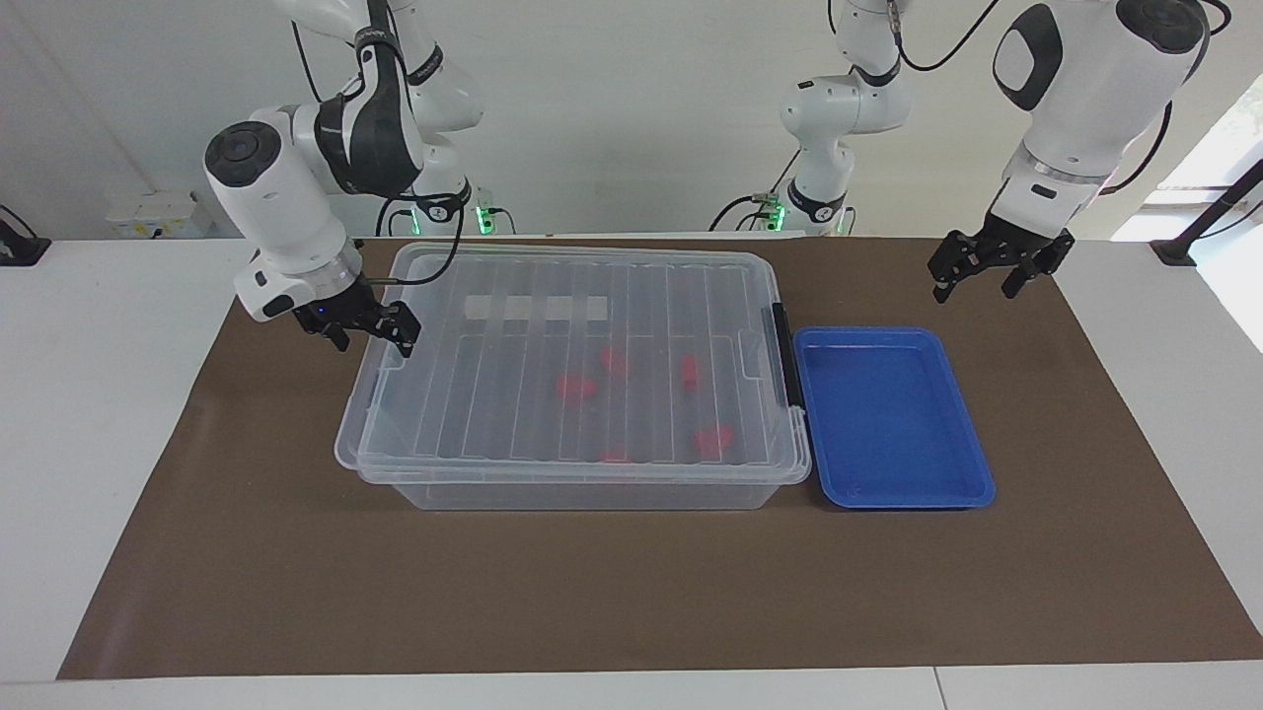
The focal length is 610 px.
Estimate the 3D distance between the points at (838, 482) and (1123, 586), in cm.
41.2
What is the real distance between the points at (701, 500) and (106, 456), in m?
0.926
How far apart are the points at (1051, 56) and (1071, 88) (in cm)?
4.1
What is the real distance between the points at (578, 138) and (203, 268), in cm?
101.2
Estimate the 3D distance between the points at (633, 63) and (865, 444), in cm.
116.2
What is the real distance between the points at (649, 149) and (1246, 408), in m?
1.455
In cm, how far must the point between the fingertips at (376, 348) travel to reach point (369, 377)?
4.2
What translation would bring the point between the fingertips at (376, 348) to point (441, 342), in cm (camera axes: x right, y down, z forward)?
8.3, -0.9, 2.4
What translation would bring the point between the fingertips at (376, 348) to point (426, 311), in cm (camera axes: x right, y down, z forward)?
4.9, -5.6, 6.2
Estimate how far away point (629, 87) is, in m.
1.638
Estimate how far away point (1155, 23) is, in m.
0.486
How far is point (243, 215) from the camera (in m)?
0.563
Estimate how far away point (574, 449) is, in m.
0.772
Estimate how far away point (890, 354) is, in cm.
107.9
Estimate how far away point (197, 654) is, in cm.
78.6
